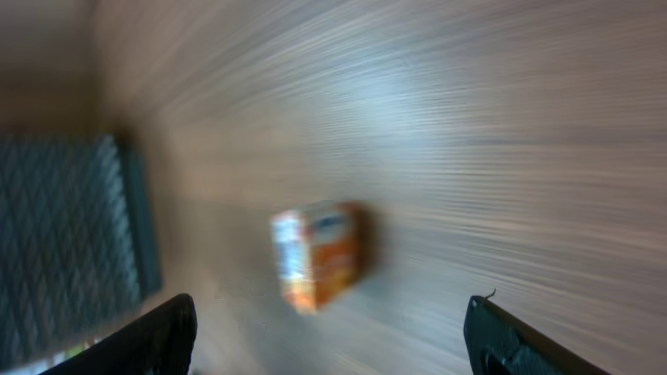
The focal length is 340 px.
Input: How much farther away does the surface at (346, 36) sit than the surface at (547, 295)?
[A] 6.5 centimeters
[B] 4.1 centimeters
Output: [A] 6.5 centimeters
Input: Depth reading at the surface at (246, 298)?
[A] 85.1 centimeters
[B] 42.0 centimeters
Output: [B] 42.0 centimeters
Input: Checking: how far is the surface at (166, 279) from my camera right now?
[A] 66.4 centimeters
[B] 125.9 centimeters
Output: [A] 66.4 centimeters
